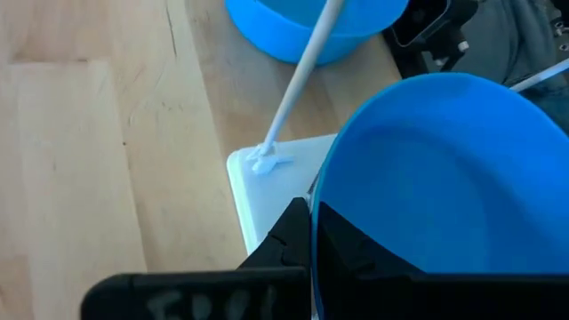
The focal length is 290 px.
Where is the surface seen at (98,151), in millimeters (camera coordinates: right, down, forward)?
(-92, -5, 140)

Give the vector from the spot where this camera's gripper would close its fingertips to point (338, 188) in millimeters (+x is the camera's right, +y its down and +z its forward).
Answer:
(12, -8, 16)

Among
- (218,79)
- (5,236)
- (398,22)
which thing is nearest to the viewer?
(5,236)

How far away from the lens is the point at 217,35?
17.7cm

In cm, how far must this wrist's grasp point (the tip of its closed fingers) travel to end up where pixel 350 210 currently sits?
2.6

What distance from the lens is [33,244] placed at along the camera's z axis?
12.2 centimetres

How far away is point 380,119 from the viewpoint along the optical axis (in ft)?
0.406

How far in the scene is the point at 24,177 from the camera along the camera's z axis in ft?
0.420

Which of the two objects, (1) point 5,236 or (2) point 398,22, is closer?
(1) point 5,236

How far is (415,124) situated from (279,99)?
8.1 cm

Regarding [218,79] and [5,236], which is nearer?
[5,236]

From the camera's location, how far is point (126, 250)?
0.132 m

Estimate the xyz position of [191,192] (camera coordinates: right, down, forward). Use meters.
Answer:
(-0.049, 0.015, 0.147)

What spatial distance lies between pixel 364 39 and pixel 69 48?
156 millimetres

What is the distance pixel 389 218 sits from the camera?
0.135 meters

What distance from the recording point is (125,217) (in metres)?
0.135

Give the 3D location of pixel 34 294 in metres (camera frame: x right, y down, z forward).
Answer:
(-0.105, 0.055, 0.118)

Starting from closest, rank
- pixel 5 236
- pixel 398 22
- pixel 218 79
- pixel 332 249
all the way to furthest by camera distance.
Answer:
pixel 332 249
pixel 5 236
pixel 218 79
pixel 398 22

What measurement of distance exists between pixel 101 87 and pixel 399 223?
0.542 feet

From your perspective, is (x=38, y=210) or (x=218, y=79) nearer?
(x=38, y=210)

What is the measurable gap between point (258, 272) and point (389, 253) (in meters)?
0.042

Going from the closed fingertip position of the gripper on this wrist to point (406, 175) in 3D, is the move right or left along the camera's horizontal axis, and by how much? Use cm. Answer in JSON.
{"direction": "right", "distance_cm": 4.8}

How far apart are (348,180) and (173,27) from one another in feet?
0.448

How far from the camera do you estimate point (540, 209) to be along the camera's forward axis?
0.421 ft

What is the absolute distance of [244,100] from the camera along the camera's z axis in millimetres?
170

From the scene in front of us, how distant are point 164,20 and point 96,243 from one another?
0.128 m

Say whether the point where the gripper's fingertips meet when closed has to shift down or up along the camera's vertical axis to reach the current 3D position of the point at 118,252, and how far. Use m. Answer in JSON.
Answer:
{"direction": "down", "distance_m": 0.022}
